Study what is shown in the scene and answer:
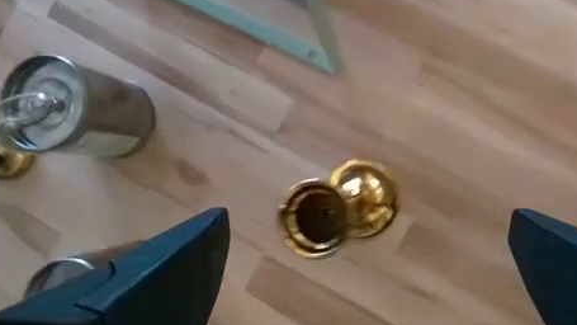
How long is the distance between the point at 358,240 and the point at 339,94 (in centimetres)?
13.1

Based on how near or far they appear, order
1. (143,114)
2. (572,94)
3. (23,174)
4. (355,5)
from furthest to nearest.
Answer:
(23,174) > (143,114) > (355,5) > (572,94)

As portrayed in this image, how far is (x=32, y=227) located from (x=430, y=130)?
40.6 cm

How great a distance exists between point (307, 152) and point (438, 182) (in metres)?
0.12

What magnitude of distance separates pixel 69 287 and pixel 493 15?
0.37 m

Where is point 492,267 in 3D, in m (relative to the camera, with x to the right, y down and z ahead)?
(0.171, 0.088, 0.327)

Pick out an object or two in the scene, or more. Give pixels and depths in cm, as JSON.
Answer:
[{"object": "gold candle stick holder", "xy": [334, 210], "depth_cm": 17.5}]

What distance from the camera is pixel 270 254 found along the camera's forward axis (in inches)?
14.97

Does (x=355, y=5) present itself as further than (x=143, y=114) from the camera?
No

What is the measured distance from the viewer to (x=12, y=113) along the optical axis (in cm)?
34.6

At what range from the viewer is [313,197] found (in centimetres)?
17.5

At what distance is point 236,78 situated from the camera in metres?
0.39

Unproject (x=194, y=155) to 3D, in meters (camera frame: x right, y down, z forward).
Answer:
(-0.088, -0.007, 0.404)

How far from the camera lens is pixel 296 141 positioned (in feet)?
1.24

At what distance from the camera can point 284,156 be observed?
0.38 metres

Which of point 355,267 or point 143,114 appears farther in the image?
point 143,114

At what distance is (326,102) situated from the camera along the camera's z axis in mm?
370

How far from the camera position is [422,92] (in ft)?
1.14
